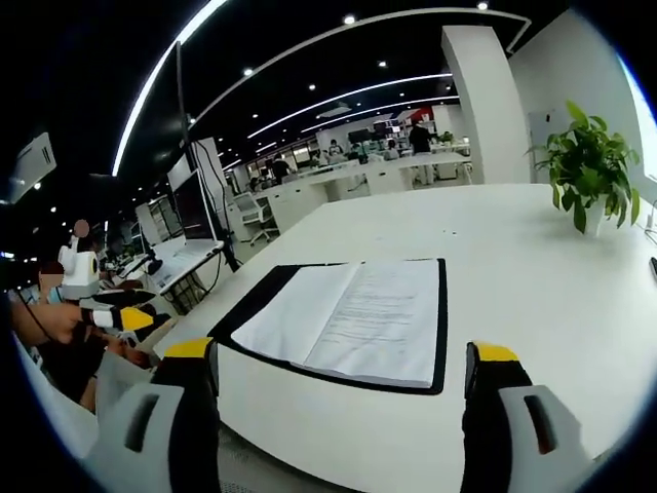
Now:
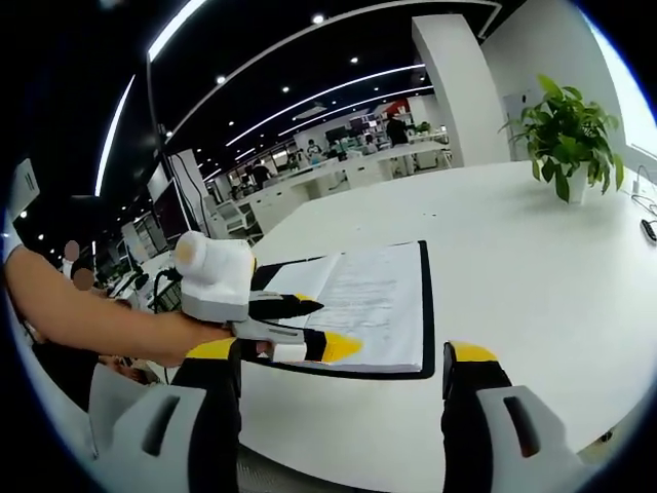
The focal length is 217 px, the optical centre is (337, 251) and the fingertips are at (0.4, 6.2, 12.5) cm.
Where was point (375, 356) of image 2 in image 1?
[390, 370]
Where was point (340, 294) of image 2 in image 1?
[358, 304]
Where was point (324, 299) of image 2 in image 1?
[343, 308]
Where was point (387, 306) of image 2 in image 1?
[404, 322]
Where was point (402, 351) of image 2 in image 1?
[416, 367]
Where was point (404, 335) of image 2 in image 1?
[419, 352]
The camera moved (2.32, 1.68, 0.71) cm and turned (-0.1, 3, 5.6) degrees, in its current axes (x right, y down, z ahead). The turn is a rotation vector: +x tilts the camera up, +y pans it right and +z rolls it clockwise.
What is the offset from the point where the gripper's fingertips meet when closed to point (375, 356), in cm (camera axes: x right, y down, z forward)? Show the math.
Match in image 1: (390, 370)
Lens distortion: too large to triangulate
Depth by eye ≈ 24.0 cm
Right of the camera ≈ 4.6 cm
Down from the camera ≈ 12.8 cm
From the fingertips = (right, down, depth) − fingertips = (4.6, 12.8, 24.0) − (0.4, 6.2, 12.5) = (4.2, 6.6, 11.5) cm
Would the fingertips close on that exact spot? no
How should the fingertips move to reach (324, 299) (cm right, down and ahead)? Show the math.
Match in image 1: (343, 308)
Lens distortion: small
Corrected for the turn = (343, 308) rotated by (0.1, -3, -5.6) degrees = (337, 307)
Shift in x = 337 − 324 = 13 px
Pixels from centre = 337 − 337 = 0 px
Depth = (focal length × move right − pixels from centre × move ahead) ÷ shift = (217 × 2.32 − 0 × 0.71) ÷ 13 = (503.44 − 0) ÷ 13 = 503.44 ÷ 13 = 38.7 cm
Right of the camera = (x − centre x) × depth ÷ focal length = (324 − 337) × 38.7 ÷ 217 = -2.3 cm
Down from the camera = (y − centre y) × depth ÷ focal length = (299 − 251) × 38.7 ÷ 217 = 8.6 cm
From the fingertips = (right, down, depth) − fingertips = (-2.3, 8.6, 38.7) − (0.4, 6.2, 12.5) = (-2.7, 2.4, 26.2) cm
Would the fingertips close on that exact spot? no
